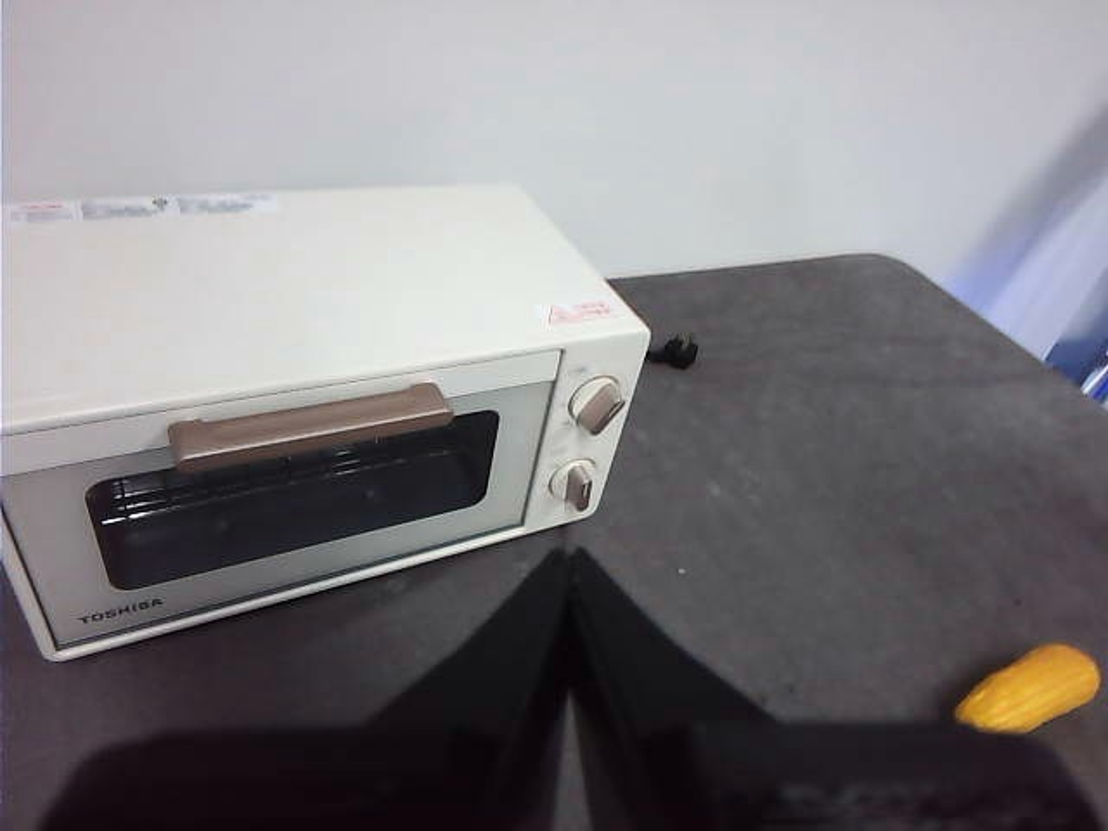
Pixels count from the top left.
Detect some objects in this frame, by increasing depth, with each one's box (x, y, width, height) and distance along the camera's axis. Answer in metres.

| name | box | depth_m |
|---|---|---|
| white toaster oven | [2, 185, 647, 475] | 0.380 |
| yellow corn cob | [956, 644, 145, 88] | 0.545 |
| black power plug | [646, 334, 53, 36] | 0.822 |

